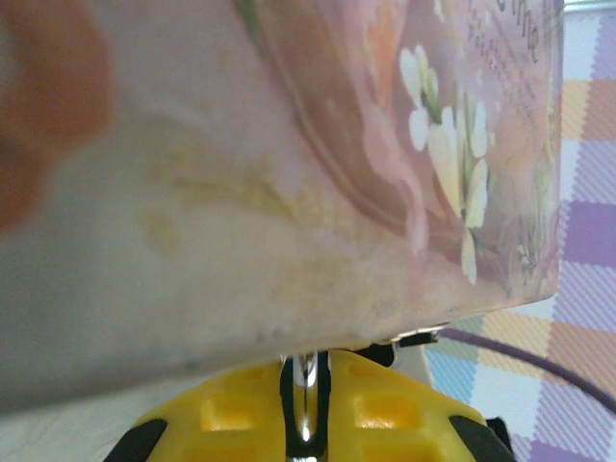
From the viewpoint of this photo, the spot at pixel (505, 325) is 0.568 meters away.
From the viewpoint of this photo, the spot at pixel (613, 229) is 0.523 meters away.
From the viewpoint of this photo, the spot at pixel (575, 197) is 0.543 meters away.
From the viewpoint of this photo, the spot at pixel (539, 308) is 0.552 meters away.
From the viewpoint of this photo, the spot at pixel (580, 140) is 0.544 meters away.
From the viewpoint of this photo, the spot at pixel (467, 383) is 0.584 meters away.
